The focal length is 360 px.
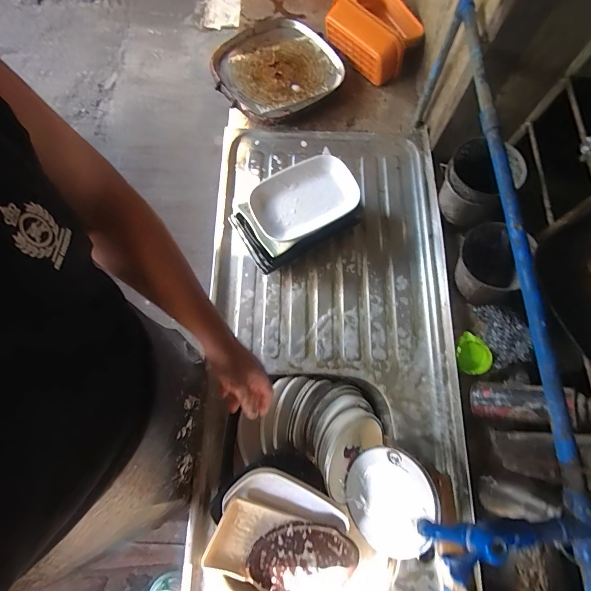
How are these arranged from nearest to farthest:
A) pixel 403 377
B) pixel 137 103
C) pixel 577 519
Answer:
pixel 577 519
pixel 403 377
pixel 137 103

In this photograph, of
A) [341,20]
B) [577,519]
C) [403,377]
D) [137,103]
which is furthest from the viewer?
[137,103]

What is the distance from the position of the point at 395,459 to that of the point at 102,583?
111.0 cm

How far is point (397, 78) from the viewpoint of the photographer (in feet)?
3.064

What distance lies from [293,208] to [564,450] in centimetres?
59.0

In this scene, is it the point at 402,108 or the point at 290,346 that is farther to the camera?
the point at 402,108

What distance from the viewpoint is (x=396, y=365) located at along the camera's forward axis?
2.436ft

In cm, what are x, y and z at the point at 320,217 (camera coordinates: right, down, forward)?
(5.3, -16.4, 75.7)

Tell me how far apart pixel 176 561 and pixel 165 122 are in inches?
71.57

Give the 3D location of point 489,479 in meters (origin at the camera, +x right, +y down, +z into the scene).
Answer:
(0.337, 0.321, 0.625)

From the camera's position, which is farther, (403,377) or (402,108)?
(402,108)

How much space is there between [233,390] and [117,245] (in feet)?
0.843

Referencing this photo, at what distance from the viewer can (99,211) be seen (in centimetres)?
42.5

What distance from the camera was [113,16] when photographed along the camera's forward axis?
1972 millimetres

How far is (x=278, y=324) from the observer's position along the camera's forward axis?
766 mm

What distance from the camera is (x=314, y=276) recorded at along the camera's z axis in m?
0.795

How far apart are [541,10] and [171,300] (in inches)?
28.70

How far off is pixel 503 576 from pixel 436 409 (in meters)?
0.291

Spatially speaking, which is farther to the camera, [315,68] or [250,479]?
[315,68]

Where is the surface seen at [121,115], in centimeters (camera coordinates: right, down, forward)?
(-86.6, -89.9, 178.7)

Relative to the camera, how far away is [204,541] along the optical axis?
63.1 cm

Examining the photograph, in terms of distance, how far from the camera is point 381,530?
2.105ft

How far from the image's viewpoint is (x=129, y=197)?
43.7cm
